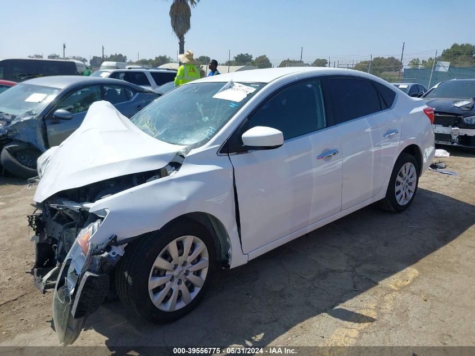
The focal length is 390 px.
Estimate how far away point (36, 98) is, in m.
6.695
